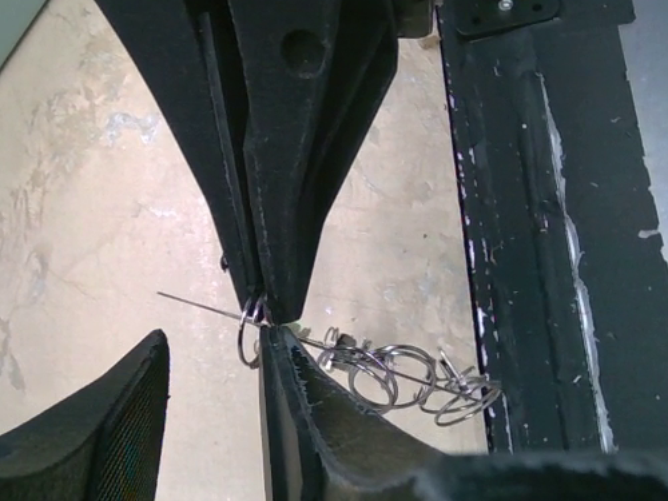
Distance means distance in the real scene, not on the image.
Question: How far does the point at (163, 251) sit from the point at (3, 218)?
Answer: About 7 in.

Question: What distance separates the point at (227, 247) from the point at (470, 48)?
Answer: 14 in

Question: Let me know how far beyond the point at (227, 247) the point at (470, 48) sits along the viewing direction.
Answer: My estimate is 12 in.

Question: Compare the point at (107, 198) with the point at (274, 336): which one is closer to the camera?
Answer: The closer one is the point at (274, 336).

